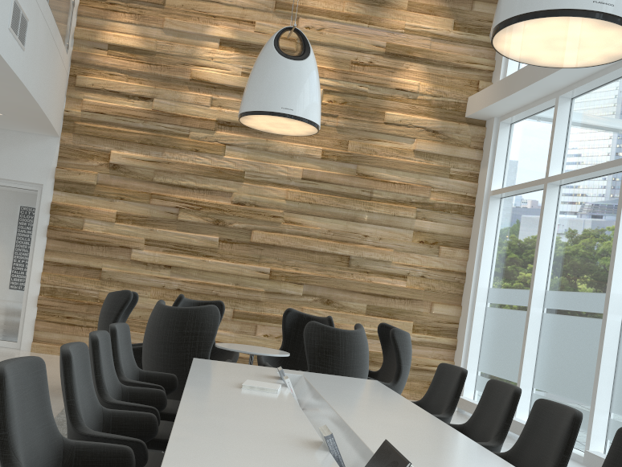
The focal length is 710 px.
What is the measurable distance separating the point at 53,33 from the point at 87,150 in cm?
204

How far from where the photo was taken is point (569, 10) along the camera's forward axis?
13.4ft

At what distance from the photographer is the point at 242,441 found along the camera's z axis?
2825 mm

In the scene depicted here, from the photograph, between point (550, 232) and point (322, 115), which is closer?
point (550, 232)

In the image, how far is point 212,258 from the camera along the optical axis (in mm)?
10372

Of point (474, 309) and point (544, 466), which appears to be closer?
point (544, 466)

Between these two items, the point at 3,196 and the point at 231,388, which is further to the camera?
the point at 3,196

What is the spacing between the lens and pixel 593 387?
7.30m

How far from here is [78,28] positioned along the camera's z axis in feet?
34.0

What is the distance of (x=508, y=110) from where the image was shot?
10236 mm

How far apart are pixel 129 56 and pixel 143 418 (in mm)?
7823

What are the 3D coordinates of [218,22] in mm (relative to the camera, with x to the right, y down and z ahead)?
(-1340, -3057, 10604)

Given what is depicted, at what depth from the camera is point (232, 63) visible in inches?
416

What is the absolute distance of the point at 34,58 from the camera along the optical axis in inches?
305

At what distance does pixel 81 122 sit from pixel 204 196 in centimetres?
204

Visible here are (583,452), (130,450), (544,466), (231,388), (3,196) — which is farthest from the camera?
(3,196)

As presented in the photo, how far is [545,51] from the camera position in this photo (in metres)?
4.65

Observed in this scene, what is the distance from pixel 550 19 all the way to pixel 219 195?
6860 millimetres

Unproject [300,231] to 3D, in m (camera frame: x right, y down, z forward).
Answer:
(-0.15, -0.03, 10.48)

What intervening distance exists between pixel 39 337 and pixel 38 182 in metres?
2.21

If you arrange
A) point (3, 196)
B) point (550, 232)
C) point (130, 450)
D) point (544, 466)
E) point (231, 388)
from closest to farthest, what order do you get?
point (130, 450) → point (544, 466) → point (231, 388) → point (550, 232) → point (3, 196)

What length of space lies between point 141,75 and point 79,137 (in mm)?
1245

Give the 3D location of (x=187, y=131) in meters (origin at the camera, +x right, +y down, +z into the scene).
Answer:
(-1.79, -1.47, 10.45)
